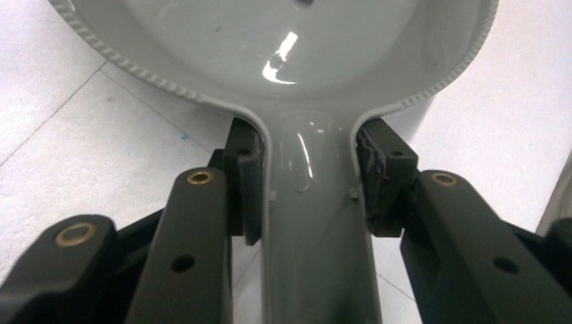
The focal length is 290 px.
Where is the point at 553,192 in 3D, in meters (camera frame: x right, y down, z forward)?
(0.139, 0.016, 0.150)

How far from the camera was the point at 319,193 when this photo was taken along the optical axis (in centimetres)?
8.5

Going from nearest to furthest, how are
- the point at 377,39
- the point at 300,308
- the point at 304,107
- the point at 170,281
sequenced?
the point at 170,281
the point at 300,308
the point at 304,107
the point at 377,39

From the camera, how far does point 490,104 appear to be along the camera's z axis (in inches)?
5.89

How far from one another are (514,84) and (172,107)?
0.570 ft

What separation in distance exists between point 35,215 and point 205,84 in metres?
0.075

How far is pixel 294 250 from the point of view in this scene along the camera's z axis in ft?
0.260

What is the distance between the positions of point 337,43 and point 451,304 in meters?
0.106

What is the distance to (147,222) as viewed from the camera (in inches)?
2.78

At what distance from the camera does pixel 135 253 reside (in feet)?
0.217

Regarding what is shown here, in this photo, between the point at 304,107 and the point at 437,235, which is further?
the point at 304,107

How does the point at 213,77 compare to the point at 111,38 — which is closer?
the point at 111,38

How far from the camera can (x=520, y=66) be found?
0.517 ft

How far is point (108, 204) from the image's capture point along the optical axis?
4.21 inches

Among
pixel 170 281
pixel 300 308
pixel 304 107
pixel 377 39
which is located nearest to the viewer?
pixel 170 281

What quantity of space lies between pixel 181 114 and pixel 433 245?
0.327ft

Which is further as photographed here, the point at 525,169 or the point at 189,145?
the point at 525,169

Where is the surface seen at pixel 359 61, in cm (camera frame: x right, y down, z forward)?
(3.3, -4.4, 12.8)

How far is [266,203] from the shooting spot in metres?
0.085

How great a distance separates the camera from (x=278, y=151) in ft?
0.301

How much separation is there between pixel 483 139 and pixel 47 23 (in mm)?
199

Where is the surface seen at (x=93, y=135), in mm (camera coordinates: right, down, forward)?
(-72, -10, 110)

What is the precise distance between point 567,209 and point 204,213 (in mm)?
183
